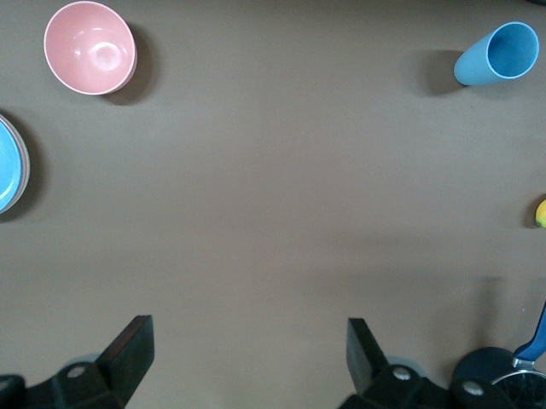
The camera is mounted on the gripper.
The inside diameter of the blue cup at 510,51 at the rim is 7 centimeters.
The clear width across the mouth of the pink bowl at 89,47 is 13 centimeters.
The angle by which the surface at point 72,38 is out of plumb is 45°.
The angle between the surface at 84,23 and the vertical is 45°.
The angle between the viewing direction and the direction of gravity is 9°.
